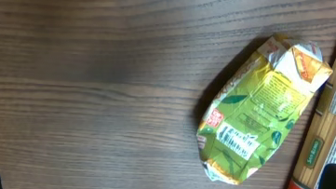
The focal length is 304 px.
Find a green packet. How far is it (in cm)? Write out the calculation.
Location: (262, 110)
Edges: (208, 177), (303, 42)
Apparent span = sqrt((303 - 208)^2 + (177 - 42)^2) = 165 px
True span: about 13.8 cm
Depth = focal length * true span / apparent span = 304 * 13.8 / 165 = 25.4 cm
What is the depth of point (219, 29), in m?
0.27
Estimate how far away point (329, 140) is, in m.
0.28
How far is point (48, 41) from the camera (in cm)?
27.4
